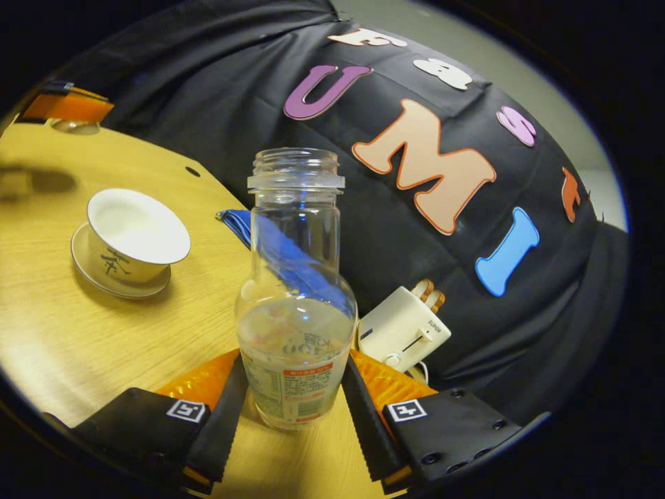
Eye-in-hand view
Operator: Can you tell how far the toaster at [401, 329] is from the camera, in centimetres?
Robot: 36cm, roughly.
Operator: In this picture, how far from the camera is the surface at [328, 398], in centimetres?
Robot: 10cm, roughly.
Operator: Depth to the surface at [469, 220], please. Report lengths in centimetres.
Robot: The depth is 55cm.
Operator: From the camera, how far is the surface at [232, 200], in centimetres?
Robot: The surface at [232, 200] sits about 61cm away.
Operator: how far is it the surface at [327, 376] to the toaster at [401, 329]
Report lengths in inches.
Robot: Roughly 12in.
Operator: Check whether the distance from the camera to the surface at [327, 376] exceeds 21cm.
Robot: no
